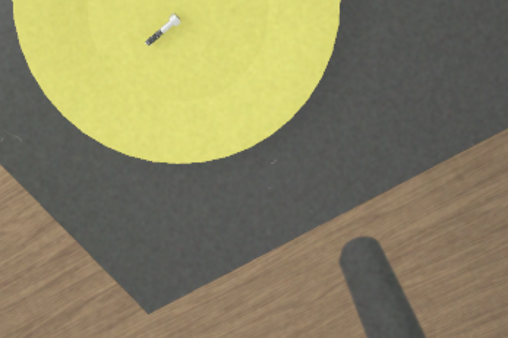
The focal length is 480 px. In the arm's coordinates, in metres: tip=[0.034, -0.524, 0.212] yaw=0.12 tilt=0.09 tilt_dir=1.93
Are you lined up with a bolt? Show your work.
Bolt: pixel (164, 28)
Going straight down, the gripper lands at: (178, 15)
Gap right in the image ~ -0.011 m
Gap up in the image ~ -0.010 m
Image right, in the arm's axes = (cos(yaw), sin(yaw)) = (cos(0.12), sin(0.12)) = (0.993, 0.120)
Image up, in the arm's axes = (-sin(yaw), cos(yaw)) = (-0.120, 0.993)
Move = gap right * image right + gap up * image up = -0.011 * (0.993, 0.120) + (-0.010) * (-0.120, 0.993) = (-0.010, -0.011) m
Goal = tip + move = (0.034, -0.524) + (-0.010, -0.011) = (0.024, -0.535) m
Distance to move = sqrt((-0.010)**2 + (-0.011)**2) = 0.015 m
Lined up (within 0.02 m)? 0.015 < 0.02, so yes
